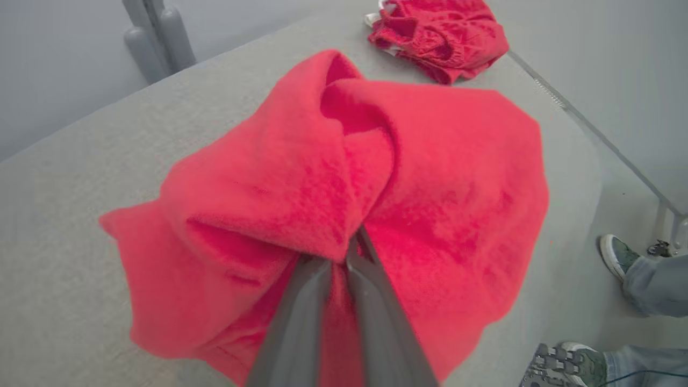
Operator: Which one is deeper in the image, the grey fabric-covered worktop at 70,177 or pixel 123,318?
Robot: the grey fabric-covered worktop at 70,177
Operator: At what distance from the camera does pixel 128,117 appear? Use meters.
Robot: 0.252m
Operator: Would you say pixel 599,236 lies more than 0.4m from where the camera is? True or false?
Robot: true
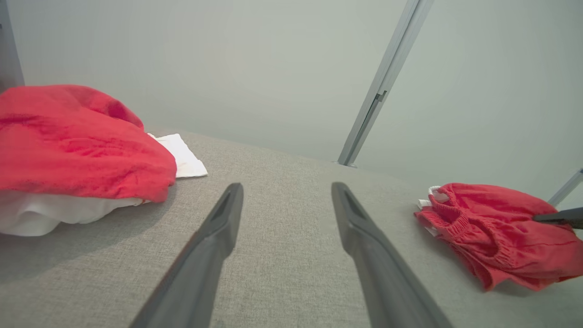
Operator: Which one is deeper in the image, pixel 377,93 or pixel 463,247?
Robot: pixel 377,93
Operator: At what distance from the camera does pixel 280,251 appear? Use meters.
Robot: 0.219m
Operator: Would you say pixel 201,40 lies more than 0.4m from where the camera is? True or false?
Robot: true
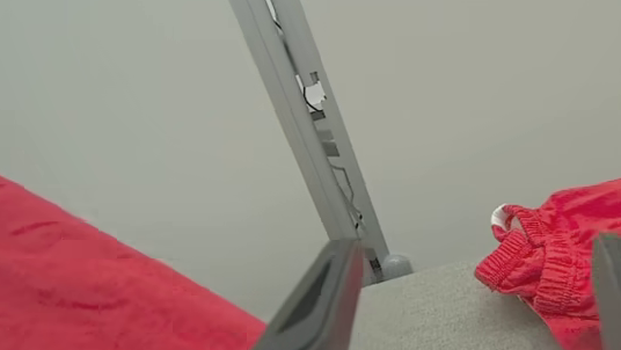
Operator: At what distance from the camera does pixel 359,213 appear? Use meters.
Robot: 0.758m
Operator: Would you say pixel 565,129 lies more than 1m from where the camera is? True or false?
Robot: false
